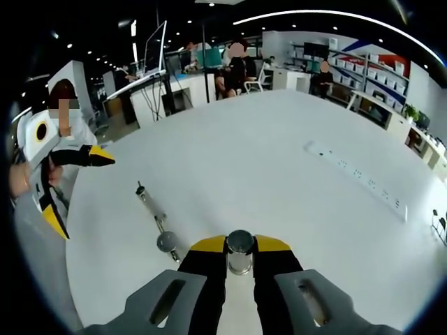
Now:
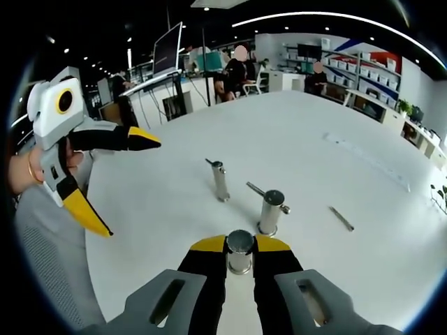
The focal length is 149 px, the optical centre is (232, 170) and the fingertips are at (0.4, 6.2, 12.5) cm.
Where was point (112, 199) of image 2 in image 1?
[95, 203]
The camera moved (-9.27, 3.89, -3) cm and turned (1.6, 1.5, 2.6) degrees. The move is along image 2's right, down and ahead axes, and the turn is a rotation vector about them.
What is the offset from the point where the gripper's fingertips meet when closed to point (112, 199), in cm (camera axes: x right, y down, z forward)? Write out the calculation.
In image 1: (95, 203)
Lens distortion: too large to triangulate
Depth: about 21.5 cm
Right of the camera: about -23.5 cm
Down from the camera: about 5.8 cm
Offset = (right, down, depth) - fingertips = (-23.5, 5.8, 21.5) - (0.4, 6.2, 12.5) = (-23.9, -0.4, 9.0) cm
If I closed now, would that point be between the fingertips? no
